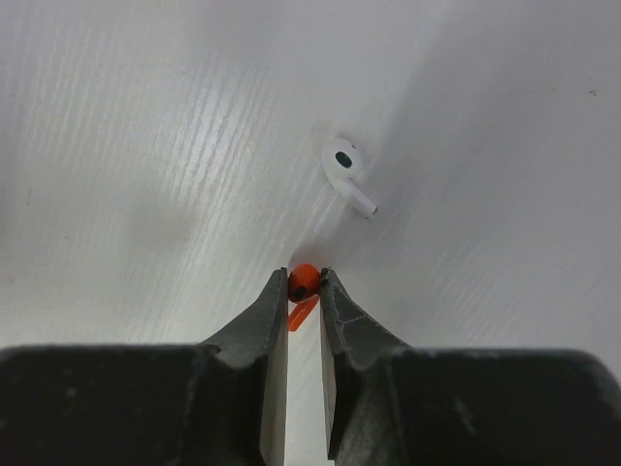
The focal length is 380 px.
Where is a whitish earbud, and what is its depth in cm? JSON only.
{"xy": [342, 160], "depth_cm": 12.8}
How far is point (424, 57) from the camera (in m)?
0.13
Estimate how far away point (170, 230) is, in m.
0.16
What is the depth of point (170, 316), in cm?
17.0
